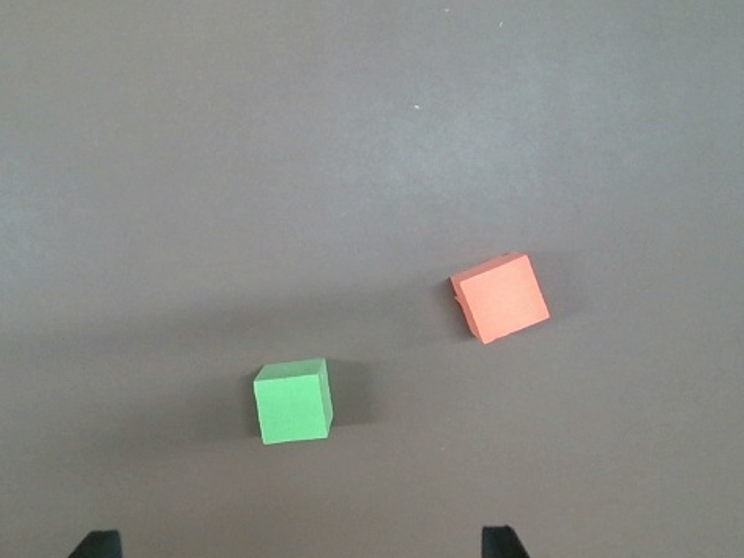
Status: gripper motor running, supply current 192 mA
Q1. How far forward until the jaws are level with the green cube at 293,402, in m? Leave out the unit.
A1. 0.375

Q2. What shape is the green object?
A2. A cube

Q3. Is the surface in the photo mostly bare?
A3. Yes, mostly bare

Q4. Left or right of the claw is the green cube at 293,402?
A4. left

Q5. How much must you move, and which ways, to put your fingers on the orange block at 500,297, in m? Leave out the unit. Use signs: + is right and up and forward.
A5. 0.147, 0.033, 0.358

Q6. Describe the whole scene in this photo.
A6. A green cube and an orange-red cube rest apart on a plain grey surface, each casting soft shadows. The dark tips of a gripper show at the bottom edge, and a few tiny pale specks are visible near the top.

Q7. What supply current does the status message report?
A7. The reported supply current is 192 mA.

